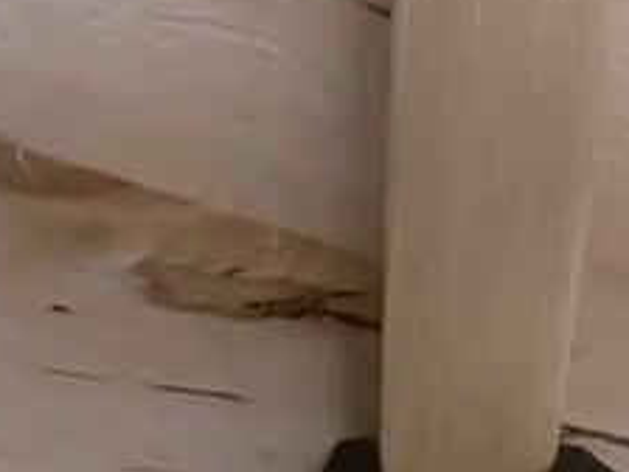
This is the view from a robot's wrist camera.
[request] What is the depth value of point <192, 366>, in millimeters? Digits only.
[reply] 87
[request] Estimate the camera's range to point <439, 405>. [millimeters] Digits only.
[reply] 90
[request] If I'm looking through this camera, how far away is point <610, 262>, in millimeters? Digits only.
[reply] 85
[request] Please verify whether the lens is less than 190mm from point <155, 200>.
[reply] Yes.
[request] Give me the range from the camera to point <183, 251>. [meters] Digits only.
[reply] 0.085
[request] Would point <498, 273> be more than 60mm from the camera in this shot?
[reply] Yes.
